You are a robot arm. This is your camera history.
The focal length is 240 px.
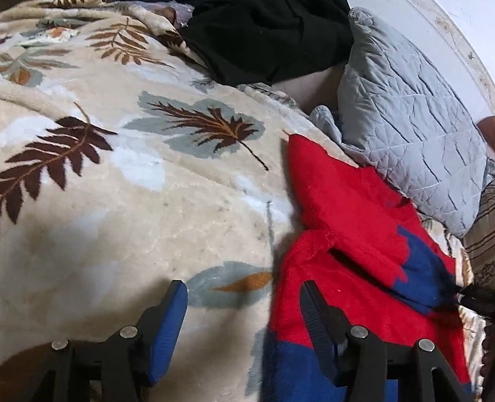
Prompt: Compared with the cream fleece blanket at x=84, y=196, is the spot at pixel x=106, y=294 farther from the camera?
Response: No

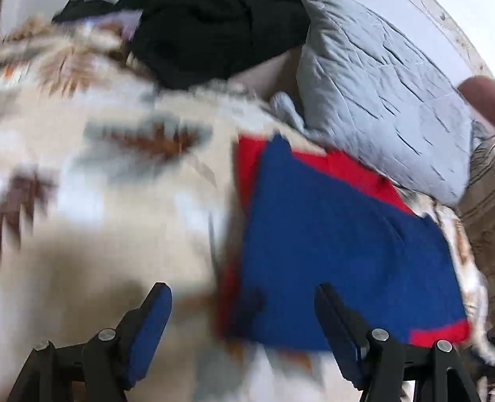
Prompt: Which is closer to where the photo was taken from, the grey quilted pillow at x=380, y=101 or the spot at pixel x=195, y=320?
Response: Of the grey quilted pillow at x=380, y=101 and the spot at pixel x=195, y=320, the shallower in depth is the spot at pixel x=195, y=320.

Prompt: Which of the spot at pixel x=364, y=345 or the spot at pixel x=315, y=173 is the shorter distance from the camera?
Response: When the spot at pixel x=364, y=345 and the spot at pixel x=315, y=173 are compared by distance to the camera, the closer is the spot at pixel x=364, y=345.

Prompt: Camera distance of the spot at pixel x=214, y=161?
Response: From the lens, the spot at pixel x=214, y=161 is about 26.0 cm away.

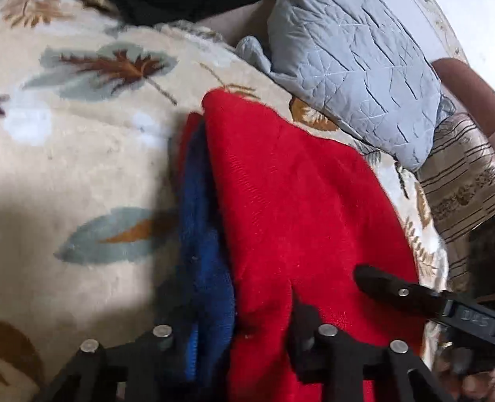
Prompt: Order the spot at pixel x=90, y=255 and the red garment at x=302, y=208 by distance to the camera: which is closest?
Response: In this photo, of the spot at pixel x=90, y=255 and the red garment at x=302, y=208, the one closer to the camera is the spot at pixel x=90, y=255.

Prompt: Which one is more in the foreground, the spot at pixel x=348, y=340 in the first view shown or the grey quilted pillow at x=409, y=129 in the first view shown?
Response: Out of the spot at pixel x=348, y=340 in the first view shown and the grey quilted pillow at x=409, y=129 in the first view shown, closest to the camera is the spot at pixel x=348, y=340 in the first view shown.

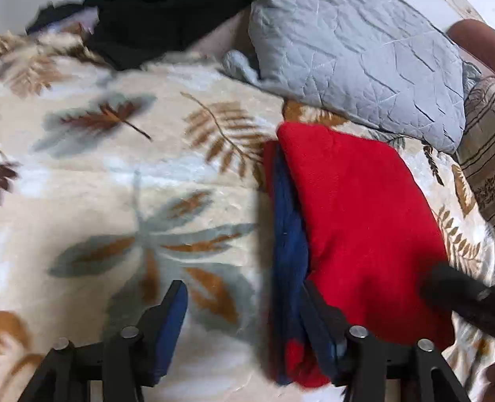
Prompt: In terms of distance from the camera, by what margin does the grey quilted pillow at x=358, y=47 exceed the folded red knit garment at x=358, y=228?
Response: The range offset of the grey quilted pillow at x=358, y=47 beyond the folded red knit garment at x=358, y=228 is 14.2 cm.

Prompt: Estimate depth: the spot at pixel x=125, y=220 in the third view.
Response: The z-distance from the camera to the spot at pixel x=125, y=220 in the third view is 12.2 cm.

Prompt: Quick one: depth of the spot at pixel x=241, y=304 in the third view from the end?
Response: The spot at pixel x=241, y=304 in the third view from the end has a depth from the camera of 15.4 cm.

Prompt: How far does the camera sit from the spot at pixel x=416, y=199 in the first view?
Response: Relative to the camera, the spot at pixel x=416, y=199 in the first view sits at a depth of 41.1 cm.

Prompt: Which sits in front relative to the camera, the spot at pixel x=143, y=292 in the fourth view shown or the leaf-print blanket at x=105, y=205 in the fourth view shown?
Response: Between the spot at pixel x=143, y=292 in the fourth view shown and the leaf-print blanket at x=105, y=205 in the fourth view shown, the one closer to the camera is the spot at pixel x=143, y=292 in the fourth view shown.

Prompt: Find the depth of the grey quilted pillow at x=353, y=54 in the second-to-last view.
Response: In camera coordinates, the grey quilted pillow at x=353, y=54 in the second-to-last view has a depth of 33.8 cm.

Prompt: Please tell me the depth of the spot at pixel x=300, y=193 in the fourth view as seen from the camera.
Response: The spot at pixel x=300, y=193 in the fourth view has a depth from the camera of 18.7 cm.

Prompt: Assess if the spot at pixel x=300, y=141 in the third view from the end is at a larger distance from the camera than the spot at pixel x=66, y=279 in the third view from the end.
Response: Yes

